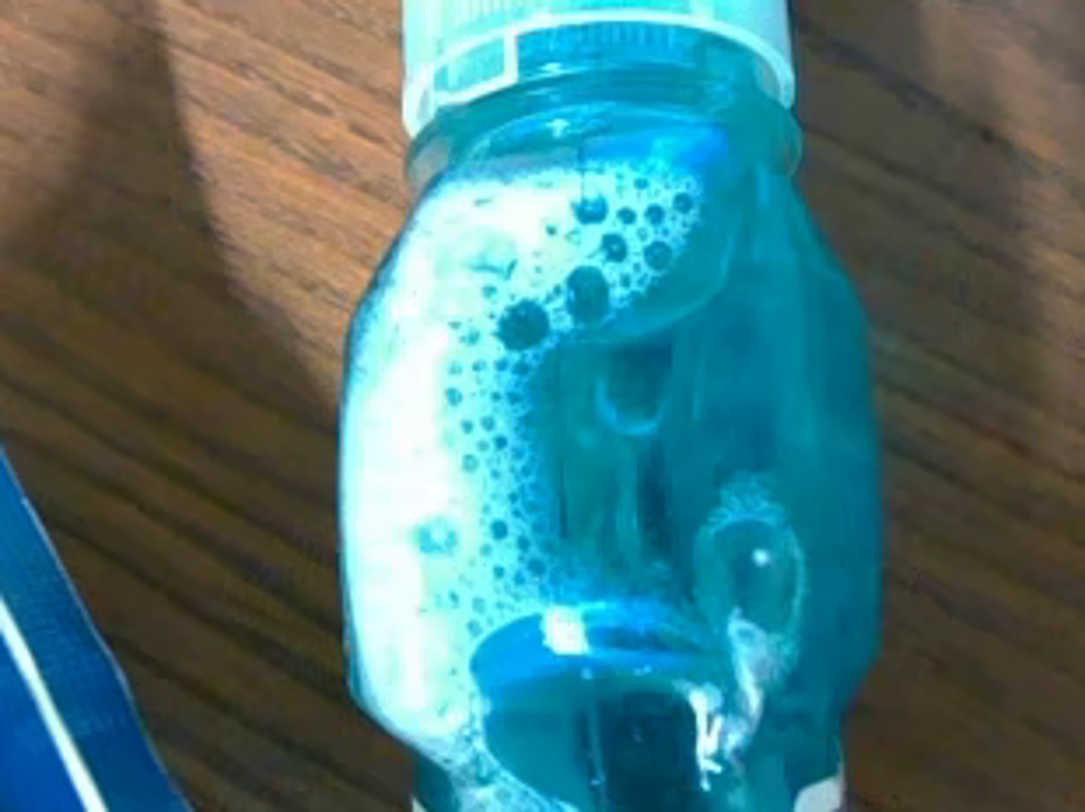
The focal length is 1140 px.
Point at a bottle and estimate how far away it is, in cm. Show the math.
Pixel: (610, 460)
Opposite edges: (344, 525), (880, 525)
Apparent span = 880 - 344 = 536 px
True span: about 3.9 cm
Depth = focal length * true span / apparent span = 1140 * 3.9 / 536 = 8.3 cm
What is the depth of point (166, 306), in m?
0.129
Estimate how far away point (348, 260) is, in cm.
12.8
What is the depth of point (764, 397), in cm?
7.9
